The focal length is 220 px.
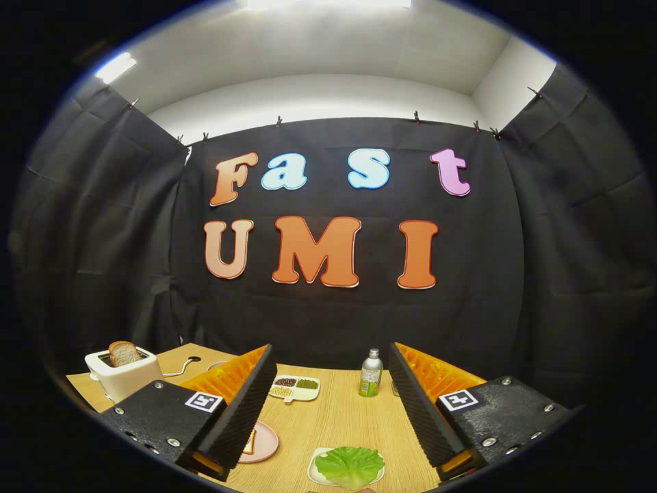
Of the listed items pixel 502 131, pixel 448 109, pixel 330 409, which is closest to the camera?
pixel 330 409

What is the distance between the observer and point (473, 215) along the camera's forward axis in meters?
0.89

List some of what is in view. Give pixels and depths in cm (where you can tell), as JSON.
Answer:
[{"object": "small bottle", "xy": [371, 374], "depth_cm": 52.6}, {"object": "white divided dish", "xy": [294, 388], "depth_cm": 55.4}, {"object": "browned slice", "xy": [124, 352]}, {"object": "cord", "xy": [183, 369]}, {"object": "pink plate", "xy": [265, 441]}, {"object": "greens", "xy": [350, 465]}]

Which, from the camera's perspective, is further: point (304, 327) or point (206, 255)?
point (206, 255)

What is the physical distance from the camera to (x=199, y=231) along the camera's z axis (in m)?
1.11

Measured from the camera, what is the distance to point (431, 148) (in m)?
1.00

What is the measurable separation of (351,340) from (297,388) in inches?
13.97

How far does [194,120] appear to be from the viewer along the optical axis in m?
1.48

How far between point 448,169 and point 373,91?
3.553 feet

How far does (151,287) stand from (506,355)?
6.311ft

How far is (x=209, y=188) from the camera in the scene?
3.805 ft

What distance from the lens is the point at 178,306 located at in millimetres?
1053

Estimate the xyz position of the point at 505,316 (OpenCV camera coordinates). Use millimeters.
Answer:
(828, 367, 760)

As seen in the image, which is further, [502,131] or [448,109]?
[448,109]

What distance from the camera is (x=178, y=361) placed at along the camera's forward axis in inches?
24.10

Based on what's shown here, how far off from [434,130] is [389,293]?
1.08 metres

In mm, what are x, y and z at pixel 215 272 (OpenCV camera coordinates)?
(-580, 149, 1039)

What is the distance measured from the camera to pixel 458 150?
0.98m
